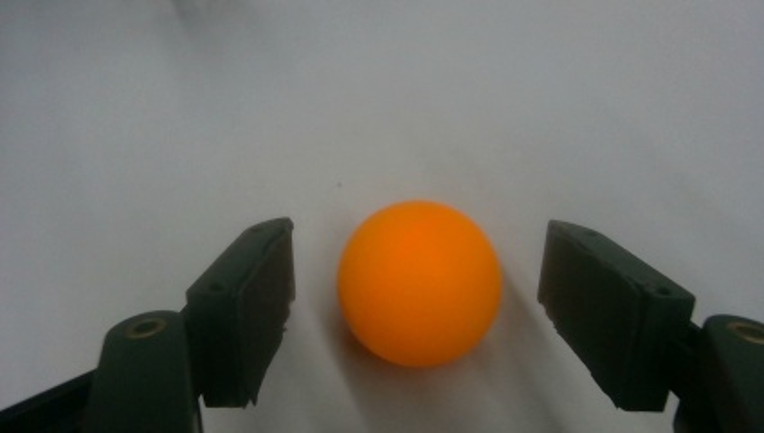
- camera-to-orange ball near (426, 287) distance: 84 millimeters
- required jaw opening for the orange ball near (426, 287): 38 millimeters
